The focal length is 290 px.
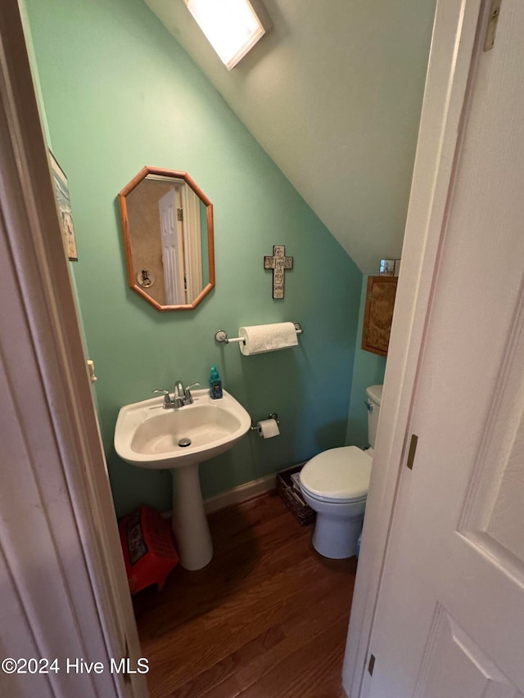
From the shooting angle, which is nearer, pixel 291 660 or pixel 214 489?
pixel 291 660

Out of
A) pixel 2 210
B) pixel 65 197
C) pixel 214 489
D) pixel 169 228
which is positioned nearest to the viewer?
pixel 2 210

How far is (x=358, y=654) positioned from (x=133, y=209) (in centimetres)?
179

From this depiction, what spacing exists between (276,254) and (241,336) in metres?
0.47

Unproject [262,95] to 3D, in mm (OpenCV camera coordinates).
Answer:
(2, -984, 1124)

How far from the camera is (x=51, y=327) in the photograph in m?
0.34

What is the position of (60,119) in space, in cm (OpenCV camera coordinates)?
(-70, -80, 101)

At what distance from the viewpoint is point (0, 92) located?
27 cm

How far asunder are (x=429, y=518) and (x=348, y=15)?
1290 millimetres

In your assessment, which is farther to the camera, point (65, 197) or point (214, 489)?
point (214, 489)

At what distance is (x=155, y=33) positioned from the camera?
3.59ft

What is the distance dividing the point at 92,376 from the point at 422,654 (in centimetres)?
122

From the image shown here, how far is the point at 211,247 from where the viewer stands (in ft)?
4.47

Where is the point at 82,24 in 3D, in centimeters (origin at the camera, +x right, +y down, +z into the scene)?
(-61, -111, 99)

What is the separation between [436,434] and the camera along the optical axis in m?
0.59

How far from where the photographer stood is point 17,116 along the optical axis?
306mm

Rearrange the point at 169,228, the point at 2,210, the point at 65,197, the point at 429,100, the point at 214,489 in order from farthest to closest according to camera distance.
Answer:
the point at 214,489 > the point at 169,228 > the point at 65,197 > the point at 429,100 > the point at 2,210

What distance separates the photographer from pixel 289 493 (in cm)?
178

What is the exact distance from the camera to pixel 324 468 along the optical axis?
1485mm

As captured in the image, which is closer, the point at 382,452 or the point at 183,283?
the point at 382,452

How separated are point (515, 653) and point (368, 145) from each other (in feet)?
4.50

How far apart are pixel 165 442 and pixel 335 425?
1.21 metres

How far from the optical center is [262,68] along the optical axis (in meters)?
1.03
